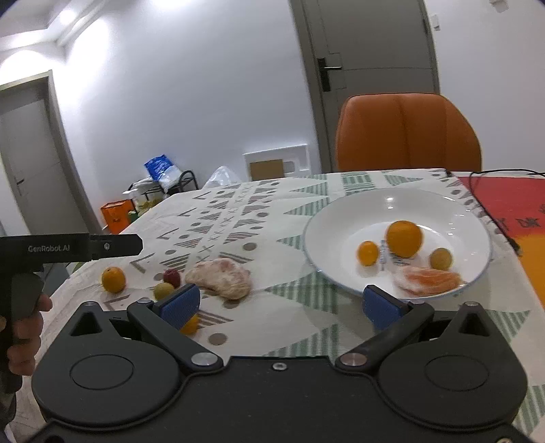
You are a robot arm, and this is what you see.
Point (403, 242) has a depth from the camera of 9 inches.
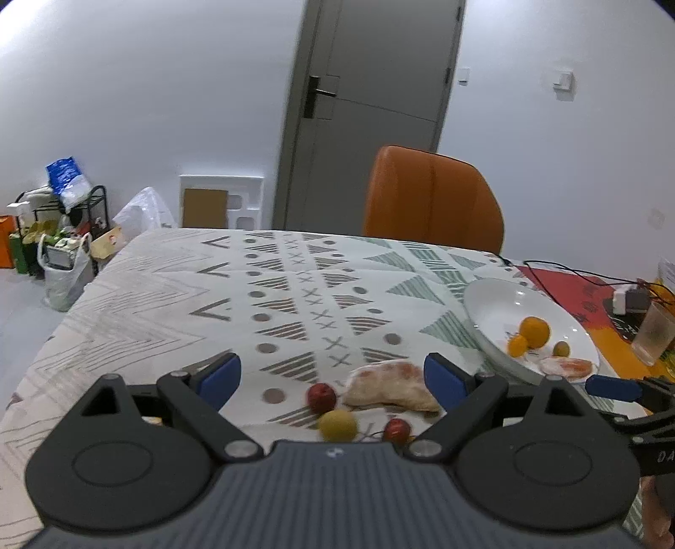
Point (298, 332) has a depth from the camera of 12 inches.
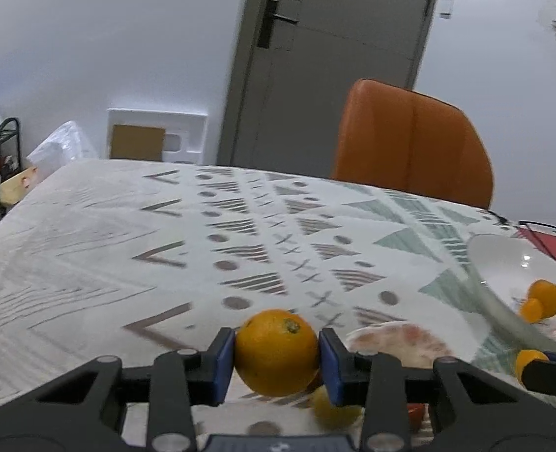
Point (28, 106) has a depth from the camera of 54 inches.
